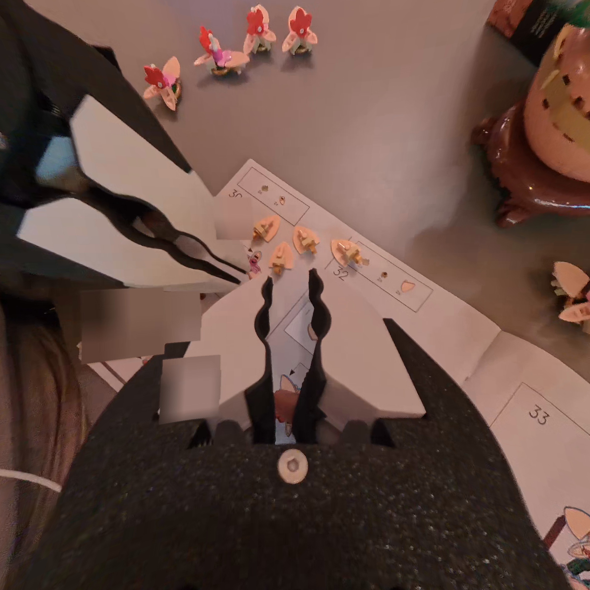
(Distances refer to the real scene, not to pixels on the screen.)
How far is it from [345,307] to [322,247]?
0.246ft

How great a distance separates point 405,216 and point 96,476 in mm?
181

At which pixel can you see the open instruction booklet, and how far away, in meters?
[415, 320], 0.147 meters

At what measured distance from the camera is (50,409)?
16.3 cm

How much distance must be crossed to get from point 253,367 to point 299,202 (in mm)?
132

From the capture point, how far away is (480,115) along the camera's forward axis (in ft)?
0.556

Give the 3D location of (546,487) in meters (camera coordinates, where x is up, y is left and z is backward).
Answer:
(-0.096, -0.125, -0.123)

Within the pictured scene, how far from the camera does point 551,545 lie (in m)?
0.118

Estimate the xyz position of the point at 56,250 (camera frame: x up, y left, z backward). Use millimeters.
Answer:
(19, 102, -106)

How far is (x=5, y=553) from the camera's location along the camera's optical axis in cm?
12.7

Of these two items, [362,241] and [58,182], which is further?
[362,241]

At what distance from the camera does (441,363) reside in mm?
141

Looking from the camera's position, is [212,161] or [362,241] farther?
[212,161]

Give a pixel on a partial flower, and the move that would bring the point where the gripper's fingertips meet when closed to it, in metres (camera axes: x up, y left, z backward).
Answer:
[571, 293], offset (-0.010, -0.147, 0.013)

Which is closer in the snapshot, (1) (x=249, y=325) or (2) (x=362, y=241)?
(1) (x=249, y=325)

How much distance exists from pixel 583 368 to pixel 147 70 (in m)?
0.334

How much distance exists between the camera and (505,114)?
143 millimetres

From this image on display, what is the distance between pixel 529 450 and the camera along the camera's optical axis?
12.6 cm

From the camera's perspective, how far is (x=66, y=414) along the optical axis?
0.166 m
